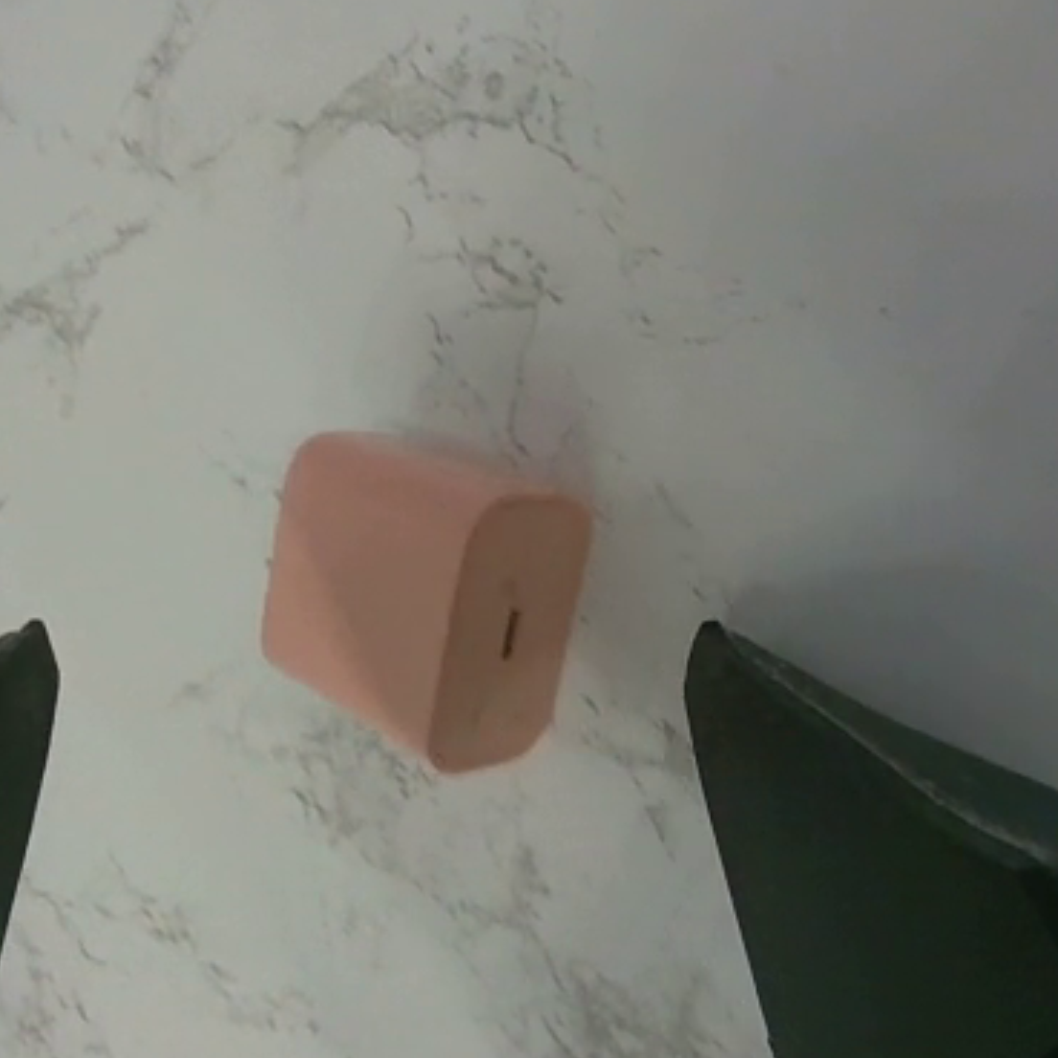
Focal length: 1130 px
In the real world, how wide is the pink cube?
A) 2.4cm B) 4.9cm C) 3.4cm
B) 4.9cm
camera to the pink cube distance pls
A) 23.8cm B) 16.0cm
B) 16.0cm
